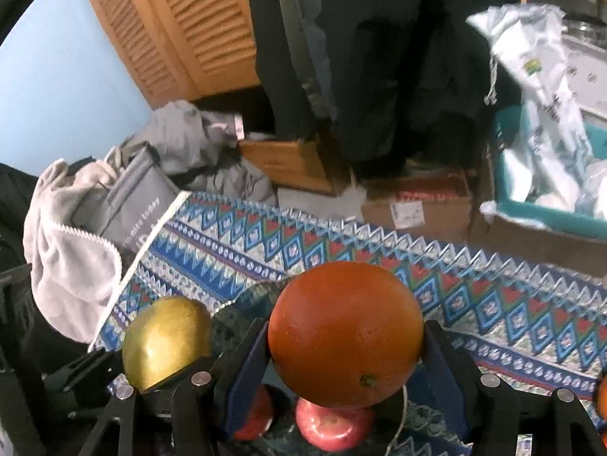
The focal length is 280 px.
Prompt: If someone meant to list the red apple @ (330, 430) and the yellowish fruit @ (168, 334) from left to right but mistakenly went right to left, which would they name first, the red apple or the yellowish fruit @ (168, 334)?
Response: The red apple

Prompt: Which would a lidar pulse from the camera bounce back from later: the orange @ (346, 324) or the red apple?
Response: The red apple

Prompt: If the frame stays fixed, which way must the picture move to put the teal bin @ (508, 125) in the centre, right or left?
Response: Left

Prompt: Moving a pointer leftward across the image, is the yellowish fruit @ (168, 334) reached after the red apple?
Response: Yes

